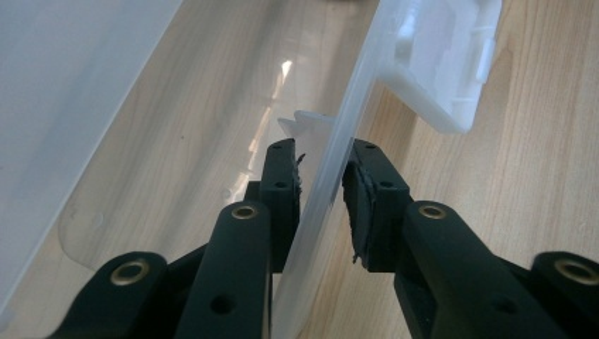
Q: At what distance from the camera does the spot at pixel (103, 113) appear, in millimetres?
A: 221
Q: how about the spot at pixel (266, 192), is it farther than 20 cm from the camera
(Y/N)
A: N
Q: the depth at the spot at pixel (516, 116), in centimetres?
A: 16.8
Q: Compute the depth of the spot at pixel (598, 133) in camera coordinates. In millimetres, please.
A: 158
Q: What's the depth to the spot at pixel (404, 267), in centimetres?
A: 7.7
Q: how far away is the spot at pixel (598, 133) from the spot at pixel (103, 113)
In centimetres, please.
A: 30.5
